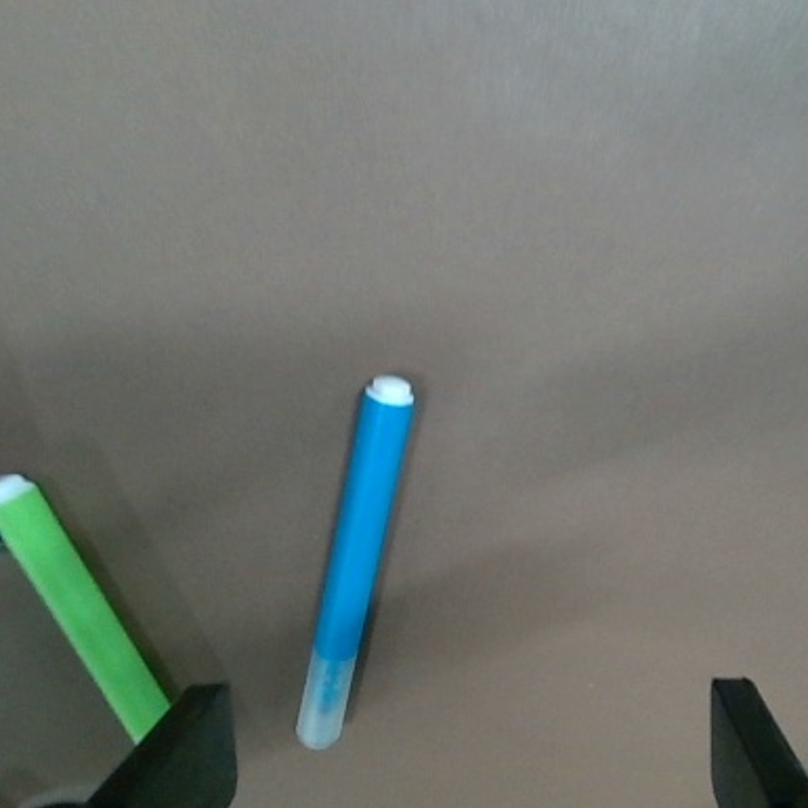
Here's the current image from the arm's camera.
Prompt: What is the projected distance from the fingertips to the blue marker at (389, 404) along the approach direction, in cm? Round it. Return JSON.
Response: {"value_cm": 9}

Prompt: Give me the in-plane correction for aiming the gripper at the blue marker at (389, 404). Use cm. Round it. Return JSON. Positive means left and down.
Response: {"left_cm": 3, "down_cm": -5}

